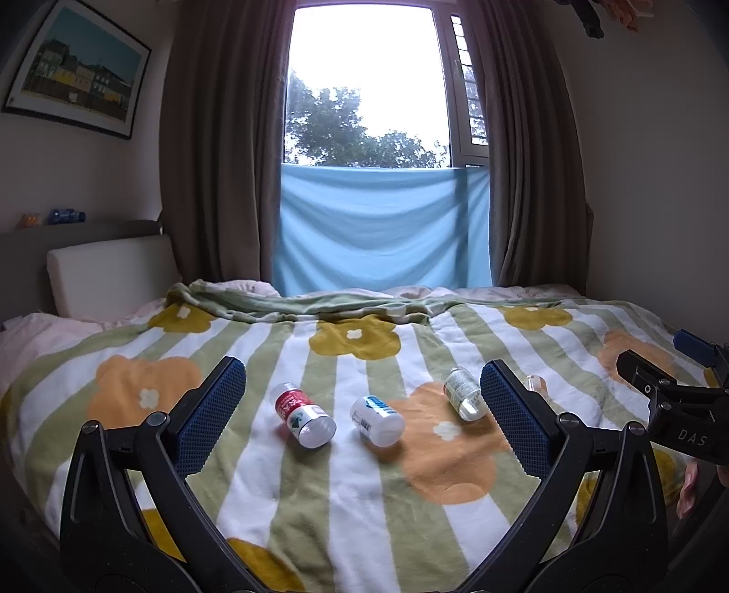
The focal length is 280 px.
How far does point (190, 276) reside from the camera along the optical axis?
42.48 inches

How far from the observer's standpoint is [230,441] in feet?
1.16

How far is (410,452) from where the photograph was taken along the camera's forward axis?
0.35m

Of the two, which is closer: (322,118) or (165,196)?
(165,196)

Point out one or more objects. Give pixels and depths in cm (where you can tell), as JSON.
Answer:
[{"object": "blue cloth", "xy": [383, 228], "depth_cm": 130.6}, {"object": "flowered blanket", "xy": [365, 502], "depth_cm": 25.9}, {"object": "white headboard cushion", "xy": [110, 269]}]

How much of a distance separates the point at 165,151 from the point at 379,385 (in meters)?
1.33

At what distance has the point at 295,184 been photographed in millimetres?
1232

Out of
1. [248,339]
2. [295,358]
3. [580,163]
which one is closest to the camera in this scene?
[295,358]

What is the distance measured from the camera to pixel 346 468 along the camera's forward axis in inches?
12.61

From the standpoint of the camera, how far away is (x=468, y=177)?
1295 mm

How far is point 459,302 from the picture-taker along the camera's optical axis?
87.9cm

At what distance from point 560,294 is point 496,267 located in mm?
348

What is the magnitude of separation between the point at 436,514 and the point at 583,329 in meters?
0.64

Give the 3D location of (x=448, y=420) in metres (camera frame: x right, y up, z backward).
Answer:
(0.143, -0.239, -0.420)

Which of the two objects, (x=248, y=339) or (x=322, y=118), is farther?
(x=322, y=118)

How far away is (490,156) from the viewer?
1.15m

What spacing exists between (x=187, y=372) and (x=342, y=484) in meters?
0.40

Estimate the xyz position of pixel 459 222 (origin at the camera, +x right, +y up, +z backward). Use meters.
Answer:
(0.479, 0.288, -1.336)
